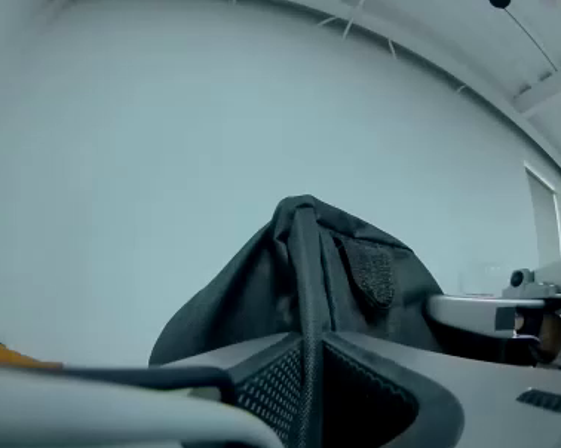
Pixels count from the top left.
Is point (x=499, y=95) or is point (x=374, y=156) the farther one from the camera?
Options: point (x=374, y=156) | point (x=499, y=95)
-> point (x=499, y=95)
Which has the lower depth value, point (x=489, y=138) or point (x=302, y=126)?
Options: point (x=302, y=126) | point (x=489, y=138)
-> point (x=302, y=126)
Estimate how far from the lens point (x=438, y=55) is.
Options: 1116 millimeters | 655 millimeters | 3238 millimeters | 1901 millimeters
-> 1116 millimeters
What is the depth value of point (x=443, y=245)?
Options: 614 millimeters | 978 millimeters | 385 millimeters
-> 978 millimeters
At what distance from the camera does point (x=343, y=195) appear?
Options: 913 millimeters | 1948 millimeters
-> 913 millimeters
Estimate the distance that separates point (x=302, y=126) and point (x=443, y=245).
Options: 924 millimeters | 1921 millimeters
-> 924 millimeters
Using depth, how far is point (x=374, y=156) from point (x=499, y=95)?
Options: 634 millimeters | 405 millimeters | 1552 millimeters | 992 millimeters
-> 1552 millimeters
